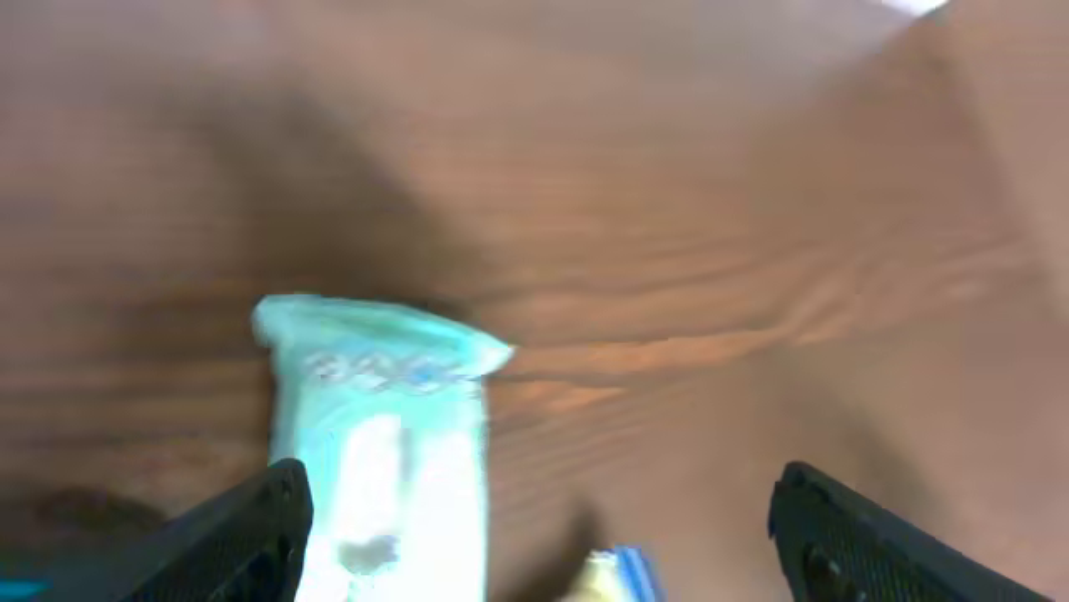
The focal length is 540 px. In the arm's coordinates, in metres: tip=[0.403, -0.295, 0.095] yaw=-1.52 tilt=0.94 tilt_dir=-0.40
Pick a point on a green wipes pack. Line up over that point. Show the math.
Green wipes pack: at (383, 443)
Where the gripper would land: (400, 497)
Offset right in the picture ≈ -0.006 m
Offset up in the picture ≈ 0.014 m
Picture right, in the arm's axes = (cos(yaw), sin(yaw)) = (cos(-1.52), sin(-1.52)) = (0.051, -0.999)
Picture up, in the arm's axes = (-sin(yaw), cos(yaw)) = (0.999, 0.051)
Move = offset right × picture right + offset up × picture up = -0.006 × (0.051, -0.999) + 0.014 × (0.999, 0.051) = (0.014, 0.007) m
Goal = tip + move = (0.403, -0.295) + (0.014, 0.007) = (0.417, -0.288) m
Length of the move = √(0.014² + 0.007²) = 0.016 m
Lined up before the move (within 0.02 m)? 0.016 < 0.02, so yes
